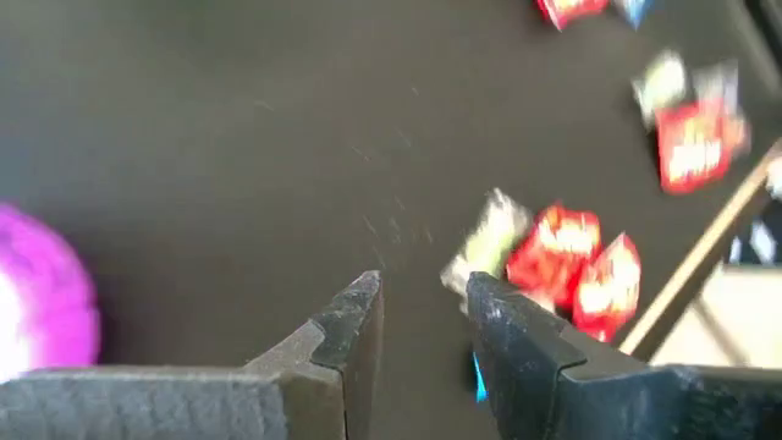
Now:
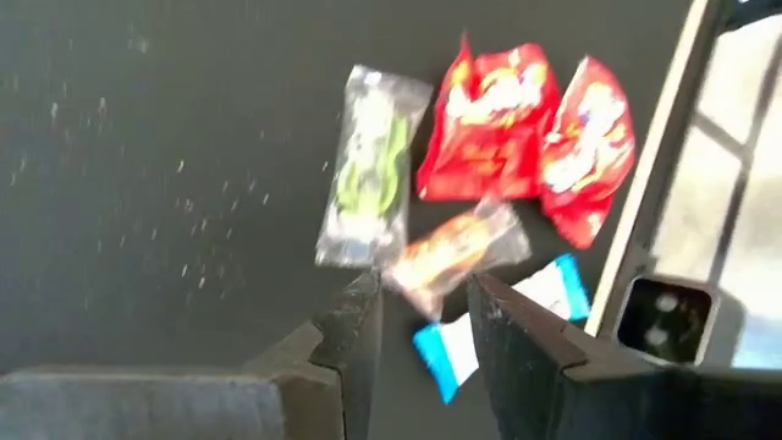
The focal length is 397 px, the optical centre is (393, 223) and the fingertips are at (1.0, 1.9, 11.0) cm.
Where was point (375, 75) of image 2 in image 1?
[506, 197]
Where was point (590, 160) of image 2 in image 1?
[609, 300]
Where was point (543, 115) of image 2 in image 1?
[589, 258]
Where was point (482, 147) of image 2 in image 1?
[549, 261]
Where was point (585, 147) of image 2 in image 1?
[609, 288]
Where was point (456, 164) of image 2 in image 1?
[532, 267]
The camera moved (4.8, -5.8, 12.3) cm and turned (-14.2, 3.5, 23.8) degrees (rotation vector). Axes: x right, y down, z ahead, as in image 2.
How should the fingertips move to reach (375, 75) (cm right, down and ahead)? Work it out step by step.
Match in image 1: (506, 197)
Lens distortion: small
Corrected for the turn = (506, 197) rotated by (14.2, -3.5, -23.8) degrees = (445, 57)
Shift in x = 445 - 375 = 70 px
Pixels from centre = 445 - 393 = 52 px
Depth = (focal length * move right - pixels from centre * move ahead) / shift = (397 * 4.8 - 52 * 12.3) / 70 = (1905.6 - 639.6) / 70 = 1266 / 70 = 18.1 cm
Right of the camera = (x - centre x) * depth / focal length = (375 - 393) * 18.1 / 397 = -0.8 cm
Down from the camera = (y - centre y) * depth / focal length = (75 - 223) * 18.1 / 397 = -6.7 cm
Offset = (right, down, depth) - fingertips = (-0.8, -6.7, 18.1) - (1.0, 1.9, 11.0) = (-1.8, -8.6, 7.1) cm
Would the fingertips close on that exact spot? no
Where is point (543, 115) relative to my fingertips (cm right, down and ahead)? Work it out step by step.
Match in image 1: (589, 258)
Lens distortion: small
Corrected for the turn = (589, 258) rotated by (14.2, -3.5, -23.8) degrees = (543, 84)
Shift in y = 84 - 115 = -31 px
Pixels from centre = 84 - 223 = -139 px
Depth = (focal length * move down - pixels from centre * move ahead) / shift = (397 * (-5.8) - (-139) * 12.3) / (-31) = (-2302.6 - (-1709.7)) / (-31) = -592.9 / (-31) = 19.1 cm
Right of the camera = (x - centre x) * depth / focal length = (543 - 393) * 19.1 / 397 = 7.2 cm
Down from the camera = (y - centre y) * depth / focal length = (115 - 223) * 19.1 / 397 = -5.2 cm
Offset = (right, down, depth) - fingertips = (7.2, -5.2, 19.1) - (1.0, 1.9, 11.0) = (6.2, -7.1, 8.1) cm
Would the fingertips close on that exact spot? no
